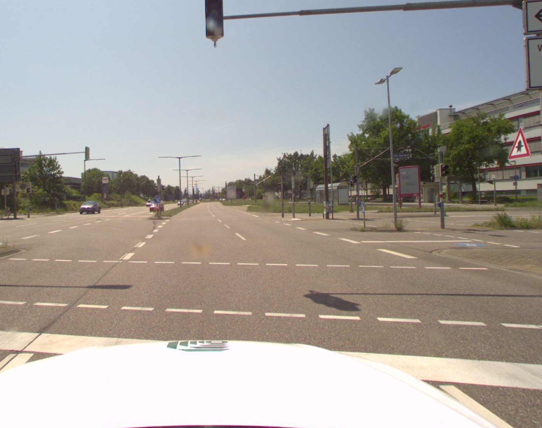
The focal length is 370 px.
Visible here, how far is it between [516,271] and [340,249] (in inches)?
163

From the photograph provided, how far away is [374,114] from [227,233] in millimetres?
54667

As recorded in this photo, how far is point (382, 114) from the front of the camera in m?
65.2

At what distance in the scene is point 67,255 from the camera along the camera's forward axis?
9654mm

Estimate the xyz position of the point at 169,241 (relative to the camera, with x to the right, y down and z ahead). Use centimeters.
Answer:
(-387, 104, 1359)

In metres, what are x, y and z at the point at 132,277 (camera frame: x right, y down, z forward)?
(-2.80, 1.27, 7.09)

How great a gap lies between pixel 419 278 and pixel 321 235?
853cm

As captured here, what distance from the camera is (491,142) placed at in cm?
4700

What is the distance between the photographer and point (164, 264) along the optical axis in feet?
28.2

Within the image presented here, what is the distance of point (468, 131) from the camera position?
47.5 metres

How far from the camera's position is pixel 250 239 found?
14.3m

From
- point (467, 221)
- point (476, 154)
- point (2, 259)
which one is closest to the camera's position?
point (2, 259)

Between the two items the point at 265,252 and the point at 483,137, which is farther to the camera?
the point at 483,137

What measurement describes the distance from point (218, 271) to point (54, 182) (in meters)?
58.9

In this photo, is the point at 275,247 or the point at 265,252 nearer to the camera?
the point at 265,252

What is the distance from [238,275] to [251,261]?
68.5 inches

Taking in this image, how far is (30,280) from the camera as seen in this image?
6.51 m

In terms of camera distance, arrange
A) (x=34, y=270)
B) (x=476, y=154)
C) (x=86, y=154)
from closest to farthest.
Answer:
(x=34, y=270) < (x=86, y=154) < (x=476, y=154)

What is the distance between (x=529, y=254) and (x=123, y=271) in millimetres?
10082

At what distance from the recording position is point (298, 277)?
756 centimetres

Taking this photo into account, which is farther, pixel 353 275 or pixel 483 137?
pixel 483 137

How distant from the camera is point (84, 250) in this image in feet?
35.4

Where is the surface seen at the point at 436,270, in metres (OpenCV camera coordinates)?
(3.28, 1.14, 8.72)
